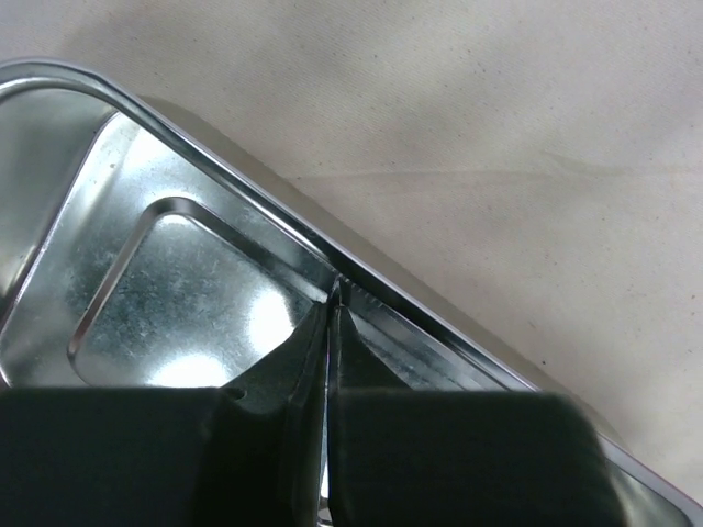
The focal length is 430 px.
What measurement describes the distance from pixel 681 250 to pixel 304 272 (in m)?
0.124

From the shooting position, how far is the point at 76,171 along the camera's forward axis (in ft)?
0.460

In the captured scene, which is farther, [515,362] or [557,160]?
[515,362]

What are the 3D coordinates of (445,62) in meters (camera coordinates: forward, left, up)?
(0.122, -0.028, 0.057)

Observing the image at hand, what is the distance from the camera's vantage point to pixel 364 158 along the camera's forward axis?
133mm

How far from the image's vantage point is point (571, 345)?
151 mm

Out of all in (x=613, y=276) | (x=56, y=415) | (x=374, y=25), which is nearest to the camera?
(x=56, y=415)

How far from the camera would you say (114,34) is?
12.6cm

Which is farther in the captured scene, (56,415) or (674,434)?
(674,434)

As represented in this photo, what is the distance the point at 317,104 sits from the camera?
0.422ft

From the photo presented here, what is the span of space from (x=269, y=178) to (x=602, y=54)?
10.4 centimetres

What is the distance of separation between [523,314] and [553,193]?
1.68 inches

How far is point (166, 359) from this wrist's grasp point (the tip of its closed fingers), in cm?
6.8

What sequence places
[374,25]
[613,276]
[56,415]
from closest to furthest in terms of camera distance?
[56,415] < [374,25] < [613,276]

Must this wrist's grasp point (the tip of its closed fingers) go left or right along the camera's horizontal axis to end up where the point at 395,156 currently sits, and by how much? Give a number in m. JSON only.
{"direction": "right", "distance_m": 0.021}

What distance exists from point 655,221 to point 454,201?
0.210 feet

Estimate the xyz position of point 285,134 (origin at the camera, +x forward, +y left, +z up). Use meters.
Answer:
(0.132, 0.020, 0.039)

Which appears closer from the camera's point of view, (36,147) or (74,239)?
(36,147)

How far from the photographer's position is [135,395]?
0.109ft

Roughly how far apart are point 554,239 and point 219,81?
0.382 feet

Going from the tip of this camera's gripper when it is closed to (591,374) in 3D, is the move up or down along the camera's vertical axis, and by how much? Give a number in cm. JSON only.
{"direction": "down", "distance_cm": 2.2}

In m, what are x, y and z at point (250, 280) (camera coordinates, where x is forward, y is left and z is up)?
(0.151, 0.034, -0.007)

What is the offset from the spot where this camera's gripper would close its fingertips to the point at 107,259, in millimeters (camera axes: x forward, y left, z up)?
(2, 79, 20)

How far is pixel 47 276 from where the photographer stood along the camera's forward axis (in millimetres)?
155

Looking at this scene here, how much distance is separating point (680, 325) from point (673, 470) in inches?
2.58

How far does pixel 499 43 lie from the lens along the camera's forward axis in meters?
0.120

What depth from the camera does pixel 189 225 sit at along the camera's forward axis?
0.476ft
